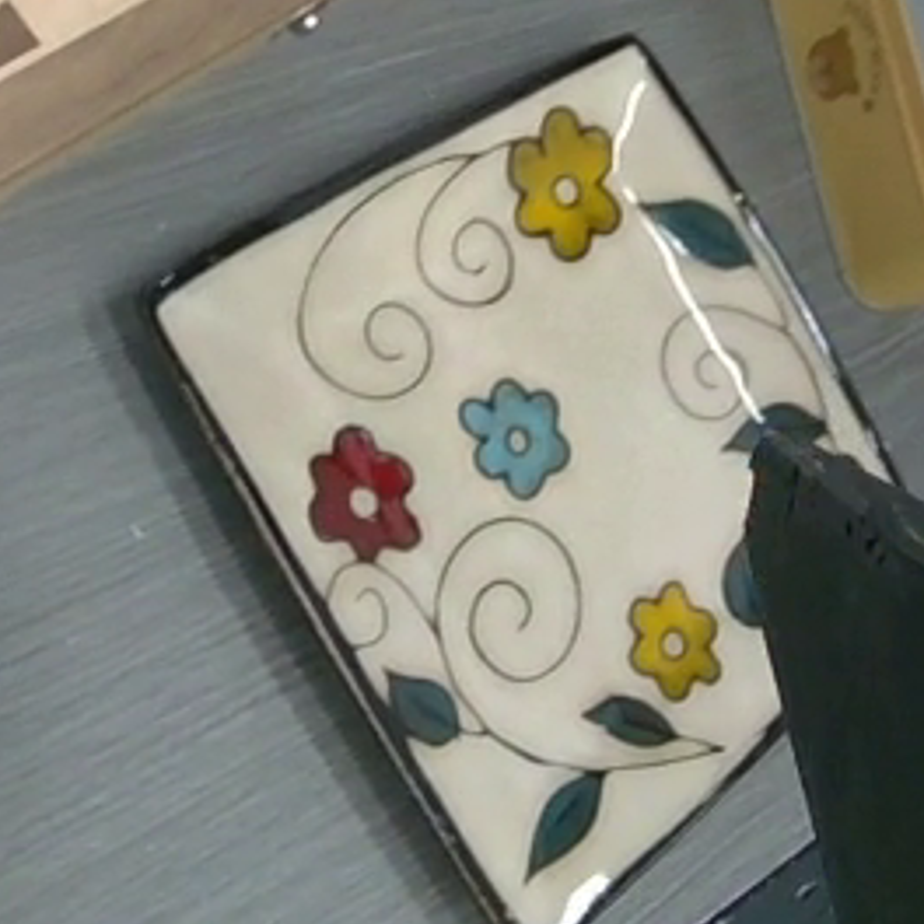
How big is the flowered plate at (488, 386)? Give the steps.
True size ≈ 20.6 cm
Edges: (390, 166), (736, 771)
Size in pixels = √((736 - 390)² + (771 - 166)²) = 697 px
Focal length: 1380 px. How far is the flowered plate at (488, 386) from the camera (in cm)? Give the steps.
Depth = focal length · true size / size in pixels = 1380 · 20.6 / 697 = 40.8 cm
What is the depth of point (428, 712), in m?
0.368
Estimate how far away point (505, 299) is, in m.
0.423
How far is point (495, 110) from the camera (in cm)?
42.8
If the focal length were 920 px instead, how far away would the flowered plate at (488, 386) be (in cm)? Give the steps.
Depth = focal length · true size / size in pixels = 920 · 20.6 / 697 = 27.2 cm
